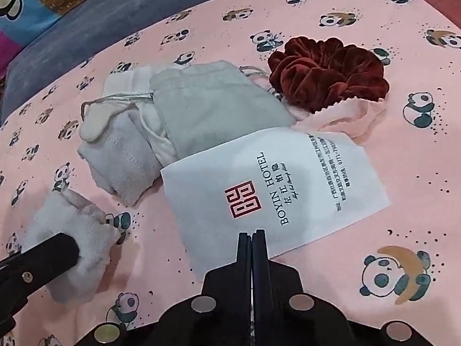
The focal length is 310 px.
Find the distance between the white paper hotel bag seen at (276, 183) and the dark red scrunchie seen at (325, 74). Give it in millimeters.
74 mm
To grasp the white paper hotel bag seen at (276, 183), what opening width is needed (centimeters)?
6.2 cm
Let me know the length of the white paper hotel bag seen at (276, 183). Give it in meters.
0.107 m
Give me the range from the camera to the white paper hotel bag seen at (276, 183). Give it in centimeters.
15.1 cm
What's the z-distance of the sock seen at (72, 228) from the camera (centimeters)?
13.9 cm
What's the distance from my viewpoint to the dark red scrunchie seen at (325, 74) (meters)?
0.172 m
